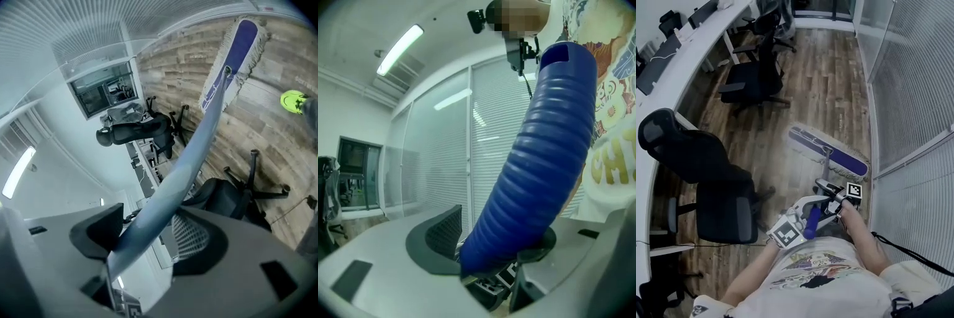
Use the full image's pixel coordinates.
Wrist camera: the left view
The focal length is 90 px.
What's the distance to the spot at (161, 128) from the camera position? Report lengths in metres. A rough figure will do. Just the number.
1.1
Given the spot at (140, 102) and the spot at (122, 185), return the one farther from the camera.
spot at (122, 185)
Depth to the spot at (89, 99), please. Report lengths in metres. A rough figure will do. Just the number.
2.2
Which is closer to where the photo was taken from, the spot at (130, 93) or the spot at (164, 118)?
spot at (164, 118)
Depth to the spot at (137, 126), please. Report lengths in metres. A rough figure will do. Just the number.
1.2
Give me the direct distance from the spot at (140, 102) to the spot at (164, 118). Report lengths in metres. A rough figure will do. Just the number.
1.3
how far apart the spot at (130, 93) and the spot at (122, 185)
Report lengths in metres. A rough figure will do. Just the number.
4.7
